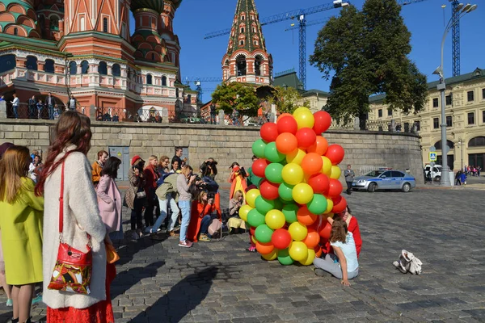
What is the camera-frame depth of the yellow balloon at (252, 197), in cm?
696.1
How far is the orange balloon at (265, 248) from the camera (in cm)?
644.9
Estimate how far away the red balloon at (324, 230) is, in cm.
636.3
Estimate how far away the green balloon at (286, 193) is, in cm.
610.0
